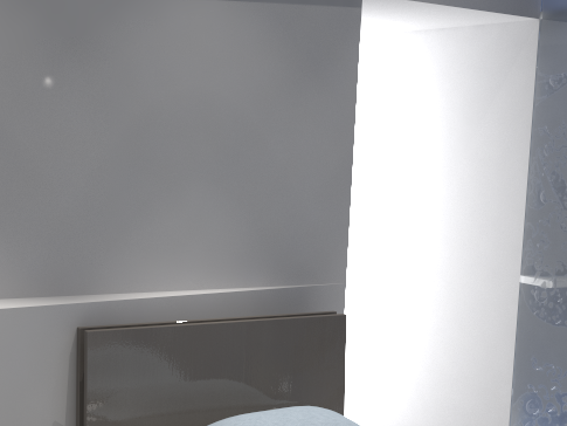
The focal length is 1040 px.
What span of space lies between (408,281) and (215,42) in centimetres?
202

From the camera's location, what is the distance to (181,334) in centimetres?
341

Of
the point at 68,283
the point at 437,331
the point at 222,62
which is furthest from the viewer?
the point at 437,331

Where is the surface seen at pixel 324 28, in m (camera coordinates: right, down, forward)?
(0.15, -0.68, 3.90)

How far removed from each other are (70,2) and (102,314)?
1.01 m

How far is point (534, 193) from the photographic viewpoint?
4.52m

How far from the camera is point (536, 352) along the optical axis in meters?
4.51

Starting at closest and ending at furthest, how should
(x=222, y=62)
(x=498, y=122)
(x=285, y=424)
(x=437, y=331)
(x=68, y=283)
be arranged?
(x=285, y=424) < (x=68, y=283) < (x=222, y=62) < (x=498, y=122) < (x=437, y=331)

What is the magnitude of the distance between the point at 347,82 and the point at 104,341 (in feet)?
4.65

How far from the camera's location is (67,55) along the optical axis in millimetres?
3326

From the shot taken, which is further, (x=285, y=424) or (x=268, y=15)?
(x=268, y=15)

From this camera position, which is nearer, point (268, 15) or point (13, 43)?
point (13, 43)

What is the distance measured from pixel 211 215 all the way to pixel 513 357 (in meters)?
1.71

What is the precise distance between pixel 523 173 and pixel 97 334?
219cm

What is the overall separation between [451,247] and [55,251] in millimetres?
2220

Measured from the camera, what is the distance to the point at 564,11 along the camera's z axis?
4.40m

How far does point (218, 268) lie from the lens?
3.72m

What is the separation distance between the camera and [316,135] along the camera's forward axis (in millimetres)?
3917

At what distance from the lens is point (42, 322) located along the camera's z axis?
3192 millimetres

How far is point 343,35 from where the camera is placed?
3.95 meters

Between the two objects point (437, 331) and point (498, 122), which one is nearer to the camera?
point (498, 122)

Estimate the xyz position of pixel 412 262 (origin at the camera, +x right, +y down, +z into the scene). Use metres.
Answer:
(0.63, 0.25, 5.18)

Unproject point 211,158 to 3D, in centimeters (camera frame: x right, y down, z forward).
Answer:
(-26, -19, 367)
